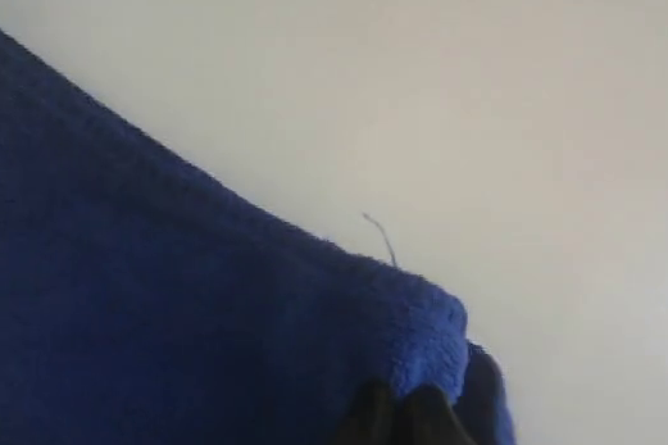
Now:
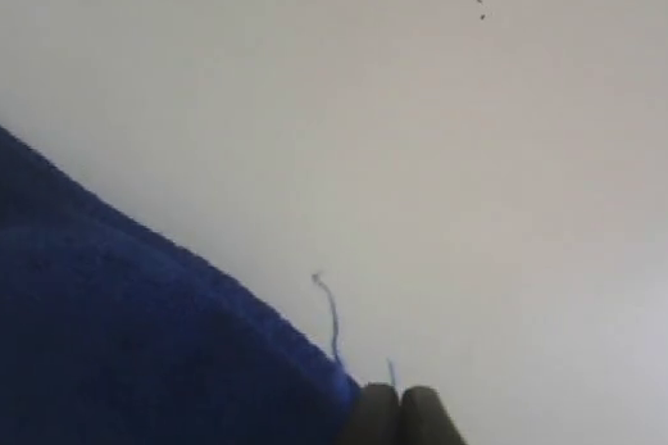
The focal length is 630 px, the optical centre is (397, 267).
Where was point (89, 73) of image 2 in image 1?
[251, 76]
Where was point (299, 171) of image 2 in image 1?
[465, 160]
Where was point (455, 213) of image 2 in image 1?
[630, 193]
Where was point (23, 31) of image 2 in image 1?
[184, 37]
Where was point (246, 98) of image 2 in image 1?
[406, 88]
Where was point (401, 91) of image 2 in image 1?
[562, 65]
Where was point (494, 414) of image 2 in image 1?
out of view
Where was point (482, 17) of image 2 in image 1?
out of view
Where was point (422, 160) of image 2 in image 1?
[590, 139]
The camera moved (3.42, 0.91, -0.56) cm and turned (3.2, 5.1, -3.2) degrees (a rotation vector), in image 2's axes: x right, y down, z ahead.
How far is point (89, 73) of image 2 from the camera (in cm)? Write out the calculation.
In image 1: (251, 76)
Lens distortion: small
Corrected for the turn = (251, 76) rotated by (-3.2, -5.1, 3.2) degrees = (203, 100)
Parallax in x = 203 − 89 = 114 px
Pixels from centre = 203 − 397 = -194 px
Depth = (focal length × move right − pixels from centre × move ahead) ÷ parallax = (630 × 3.42 − (-194) × (-0.56)) ÷ 114 = (2154.6 − 108.64) ÷ 114 = 2045.96 ÷ 114 = 17.9 cm
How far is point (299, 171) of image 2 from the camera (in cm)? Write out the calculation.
In image 1: (465, 160)
Lens distortion: small
Corrected for the turn = (465, 160) rotated by (-3.2, -5.1, 3.2) degrees = (413, 199)
Parallax in x = 413 − 299 = 114 px
Pixels from centre = 413 − 397 = 16 px
Depth = (focal length × move right − pixels from centre × move ahead) ÷ parallax = (630 × 3.42 − 16 × (-0.56)) ÷ 114 = (2154.6 − (-8.96)) ÷ 114 = 2163.56 ÷ 114 = 19.0 cm
